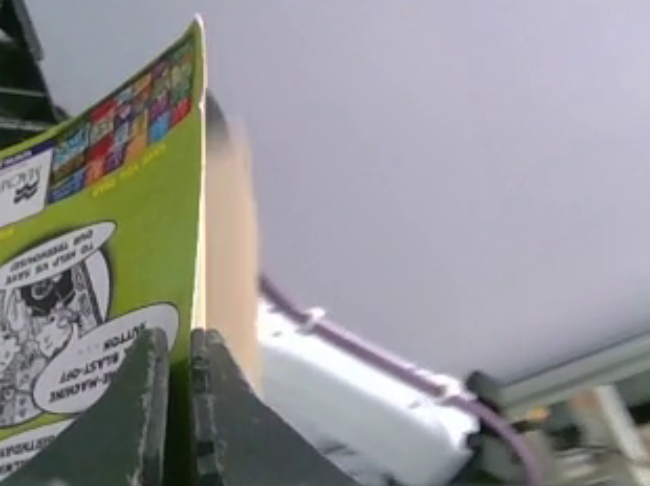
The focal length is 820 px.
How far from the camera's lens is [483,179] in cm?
79.3

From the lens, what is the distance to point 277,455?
0.090 metres

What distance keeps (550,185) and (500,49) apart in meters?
0.140

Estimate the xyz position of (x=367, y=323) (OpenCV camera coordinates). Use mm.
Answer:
(42, 84, 872)

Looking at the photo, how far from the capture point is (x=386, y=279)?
847mm

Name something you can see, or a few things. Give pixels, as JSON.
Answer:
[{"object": "lime-green book", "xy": [11, 329]}]

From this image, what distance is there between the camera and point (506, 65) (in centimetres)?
74.2

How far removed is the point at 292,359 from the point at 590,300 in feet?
1.528

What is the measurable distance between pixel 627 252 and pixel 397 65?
0.287 metres

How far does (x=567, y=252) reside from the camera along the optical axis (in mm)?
825

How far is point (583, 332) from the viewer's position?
86.7cm

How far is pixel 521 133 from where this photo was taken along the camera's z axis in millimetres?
769

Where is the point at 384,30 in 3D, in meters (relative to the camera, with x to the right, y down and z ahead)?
(0.050, -0.187, 0.729)

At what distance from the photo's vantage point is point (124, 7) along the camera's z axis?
2.383 feet
